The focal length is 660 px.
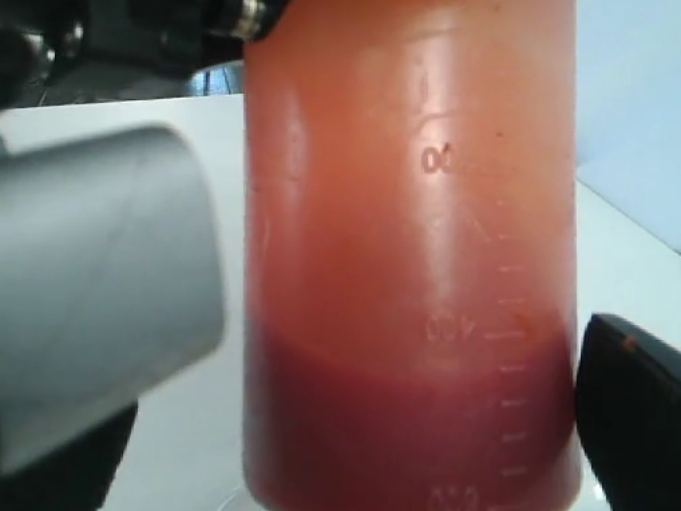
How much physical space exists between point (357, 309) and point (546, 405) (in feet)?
0.100

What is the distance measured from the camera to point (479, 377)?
92 mm

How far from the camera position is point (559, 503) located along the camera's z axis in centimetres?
9.9

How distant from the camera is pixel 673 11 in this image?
45.3 cm

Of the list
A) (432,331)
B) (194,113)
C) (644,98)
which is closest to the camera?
(432,331)

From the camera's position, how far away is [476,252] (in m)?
0.092

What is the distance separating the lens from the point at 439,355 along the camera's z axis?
91 millimetres

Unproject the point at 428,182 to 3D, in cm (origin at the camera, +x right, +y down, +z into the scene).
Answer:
(1.2, -1.0, 9.1)

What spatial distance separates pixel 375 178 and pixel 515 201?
0.067 feet

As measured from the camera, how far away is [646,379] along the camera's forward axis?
86mm

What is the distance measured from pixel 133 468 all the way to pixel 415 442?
0.145 feet

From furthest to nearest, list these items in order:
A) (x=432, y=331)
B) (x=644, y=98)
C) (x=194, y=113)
1. (x=194, y=113)
2. (x=644, y=98)
3. (x=432, y=331)

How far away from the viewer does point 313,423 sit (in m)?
0.097

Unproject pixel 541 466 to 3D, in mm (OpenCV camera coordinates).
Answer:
(28, 30, 96)

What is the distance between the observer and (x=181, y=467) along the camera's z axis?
32.4cm

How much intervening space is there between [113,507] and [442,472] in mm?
47

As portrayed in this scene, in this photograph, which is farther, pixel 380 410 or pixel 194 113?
pixel 194 113

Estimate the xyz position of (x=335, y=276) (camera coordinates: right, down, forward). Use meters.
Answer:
(-0.001, 0.003, 0.095)

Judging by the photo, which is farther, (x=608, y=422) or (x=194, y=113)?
(x=194, y=113)

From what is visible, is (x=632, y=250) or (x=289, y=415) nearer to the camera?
(x=289, y=415)

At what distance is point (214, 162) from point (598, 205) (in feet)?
1.162

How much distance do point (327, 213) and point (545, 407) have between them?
0.137 ft

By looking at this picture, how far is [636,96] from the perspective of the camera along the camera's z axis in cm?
50.8
